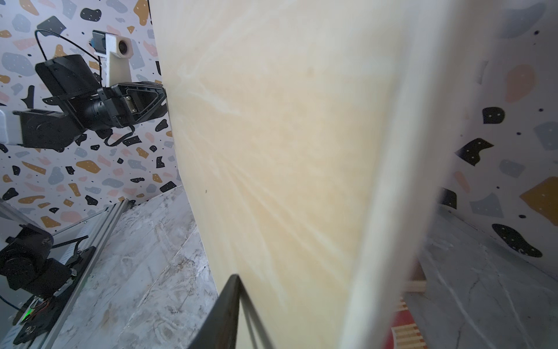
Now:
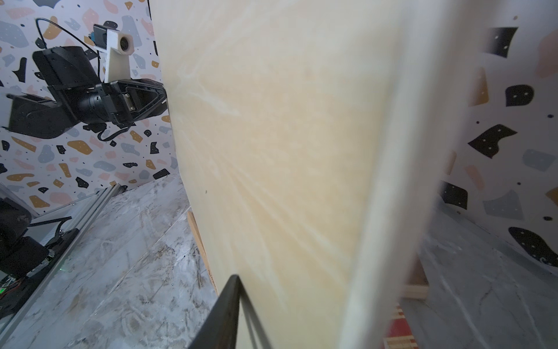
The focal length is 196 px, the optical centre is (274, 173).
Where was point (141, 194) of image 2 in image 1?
[152, 208]
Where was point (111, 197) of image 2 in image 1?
[122, 213]
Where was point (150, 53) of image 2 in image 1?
[152, 72]
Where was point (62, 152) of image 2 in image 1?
[71, 172]
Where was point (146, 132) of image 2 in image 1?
[151, 147]
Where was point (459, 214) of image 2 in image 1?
[450, 213]
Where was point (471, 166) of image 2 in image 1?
[458, 172]
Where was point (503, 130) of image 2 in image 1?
[482, 143]
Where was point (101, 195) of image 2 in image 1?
[111, 212]
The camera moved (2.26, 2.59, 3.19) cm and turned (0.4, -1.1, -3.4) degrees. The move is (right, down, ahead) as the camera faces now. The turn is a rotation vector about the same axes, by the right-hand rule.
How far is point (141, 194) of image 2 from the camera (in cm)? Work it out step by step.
Same point in image 1: (152, 208)
Lens distortion: small
Corrected for the turn = (152, 208) rotated by (-0.4, 1.1, 3.4) degrees = (155, 202)
Parallax in x = 155 − 141 = 14 px
Pixels from centre = 155 − 274 = -119 px
Depth = (focal length × move right − pixels from centre × move ahead) ÷ parallax = (196 × 2.26 − (-119) × 3.19) ÷ 14 = (442.96 − (-379.61)) ÷ 14 = 822.57 ÷ 14 = 58.8 cm
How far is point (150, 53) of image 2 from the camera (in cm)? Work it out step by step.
Same point in image 1: (152, 72)
Lens distortion: small, but non-square pixels can throw off triangulation
Depth ≈ 57.9 cm
